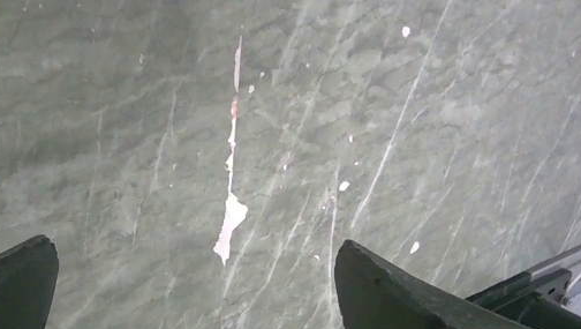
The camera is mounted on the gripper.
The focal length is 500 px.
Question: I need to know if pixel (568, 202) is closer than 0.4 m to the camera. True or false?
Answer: False

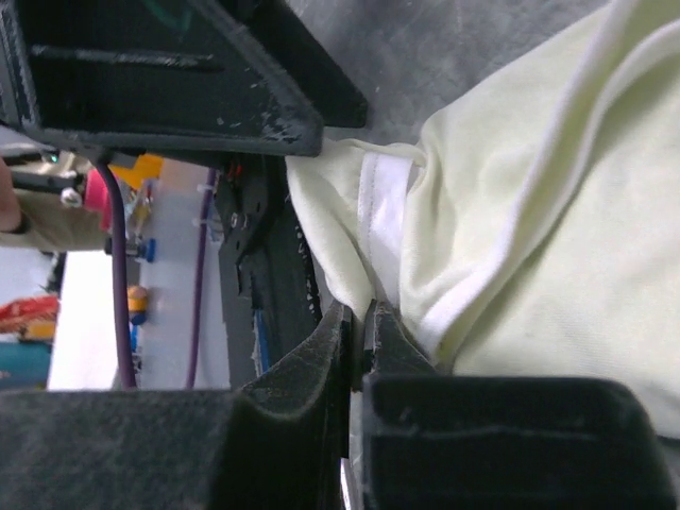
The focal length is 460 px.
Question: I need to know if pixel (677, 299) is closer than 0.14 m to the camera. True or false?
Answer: True

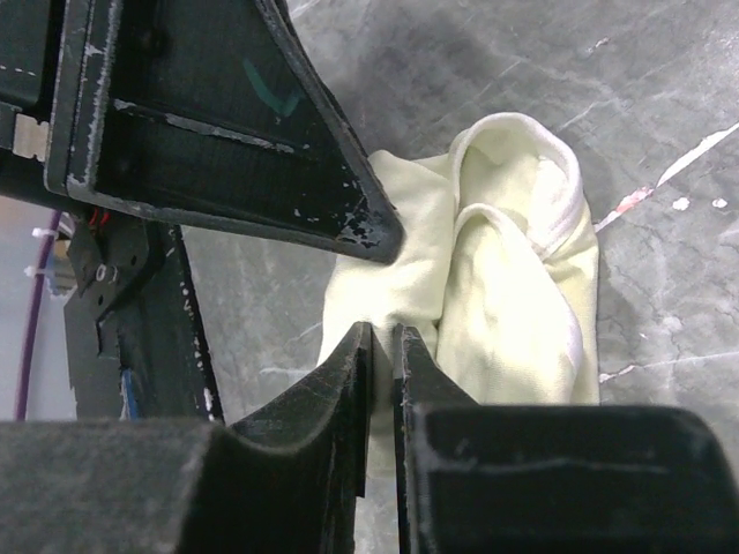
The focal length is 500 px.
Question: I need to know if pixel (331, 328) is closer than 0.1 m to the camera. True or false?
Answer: False

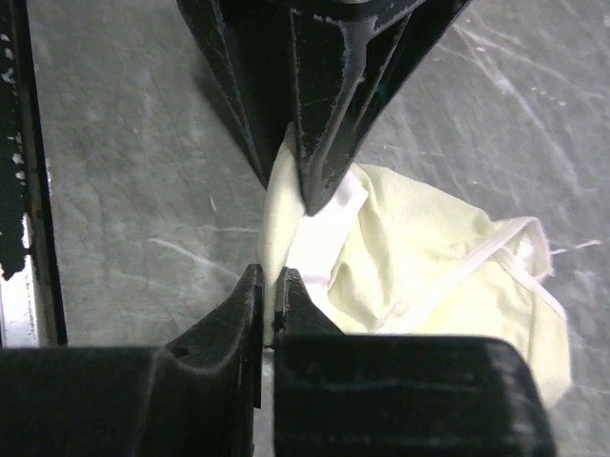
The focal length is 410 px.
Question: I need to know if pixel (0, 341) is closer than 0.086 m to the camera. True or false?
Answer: False

